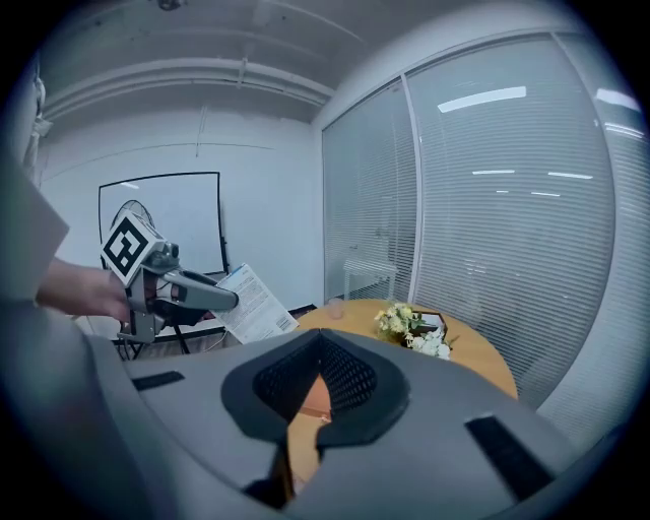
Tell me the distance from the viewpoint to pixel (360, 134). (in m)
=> about 1.127m
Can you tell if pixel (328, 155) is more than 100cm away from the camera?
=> yes
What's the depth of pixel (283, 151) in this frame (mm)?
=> about 1618mm
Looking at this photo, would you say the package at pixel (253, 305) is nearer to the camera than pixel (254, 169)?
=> yes
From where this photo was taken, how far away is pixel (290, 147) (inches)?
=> about 64.9in
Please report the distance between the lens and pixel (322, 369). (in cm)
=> about 9.7cm
